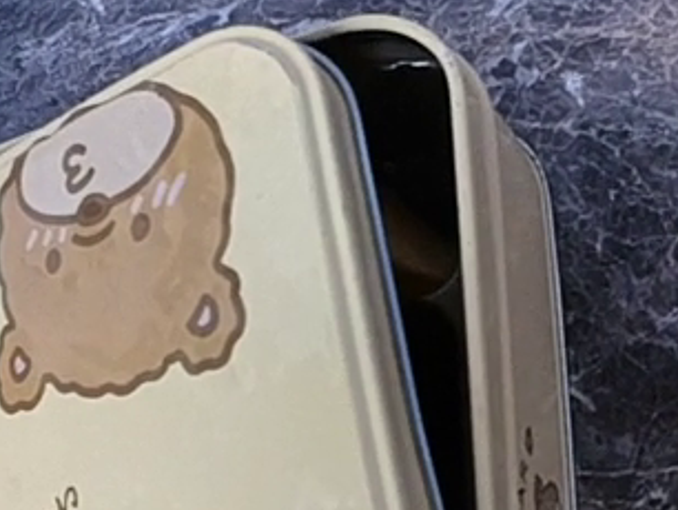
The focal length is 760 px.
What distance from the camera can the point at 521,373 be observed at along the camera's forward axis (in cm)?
11.7

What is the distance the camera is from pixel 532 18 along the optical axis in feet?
0.56

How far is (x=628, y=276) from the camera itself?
148mm

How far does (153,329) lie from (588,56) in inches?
4.38

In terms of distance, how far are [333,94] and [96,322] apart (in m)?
0.05

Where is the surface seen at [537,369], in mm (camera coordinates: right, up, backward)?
(35, -20, -128)

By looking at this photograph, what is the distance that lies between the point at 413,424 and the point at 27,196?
0.09 metres

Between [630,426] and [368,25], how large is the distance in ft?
0.30

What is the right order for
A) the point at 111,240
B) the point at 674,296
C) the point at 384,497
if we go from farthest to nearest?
the point at 674,296 → the point at 111,240 → the point at 384,497

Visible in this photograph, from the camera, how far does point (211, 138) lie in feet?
0.38

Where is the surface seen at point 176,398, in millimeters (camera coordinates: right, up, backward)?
(-25, -21, -112)

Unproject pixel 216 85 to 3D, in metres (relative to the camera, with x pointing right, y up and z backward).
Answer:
(-0.019, 0.027, -0.117)

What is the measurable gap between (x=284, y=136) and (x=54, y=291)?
52mm

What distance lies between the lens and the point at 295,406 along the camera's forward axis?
0.331 feet

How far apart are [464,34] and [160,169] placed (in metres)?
0.09

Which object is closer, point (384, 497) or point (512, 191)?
point (384, 497)

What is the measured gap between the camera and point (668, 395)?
5.50 inches

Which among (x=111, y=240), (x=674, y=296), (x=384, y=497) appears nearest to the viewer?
(x=384, y=497)

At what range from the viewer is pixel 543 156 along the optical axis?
0.531 feet

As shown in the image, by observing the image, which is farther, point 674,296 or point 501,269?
point 674,296

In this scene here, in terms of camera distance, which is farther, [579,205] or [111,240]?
[579,205]

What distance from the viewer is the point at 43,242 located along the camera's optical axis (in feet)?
0.43

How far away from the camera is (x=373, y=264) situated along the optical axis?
3.99 inches
